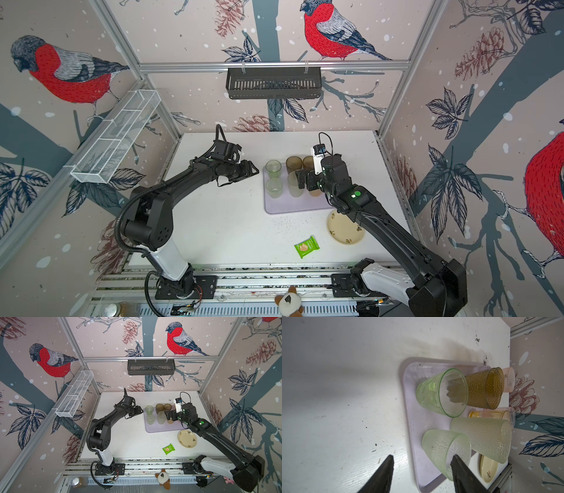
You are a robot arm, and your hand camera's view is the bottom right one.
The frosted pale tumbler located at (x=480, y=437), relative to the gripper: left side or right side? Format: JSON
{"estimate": "right"}

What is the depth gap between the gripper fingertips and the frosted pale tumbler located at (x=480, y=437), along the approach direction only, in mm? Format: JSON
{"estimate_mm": 84}

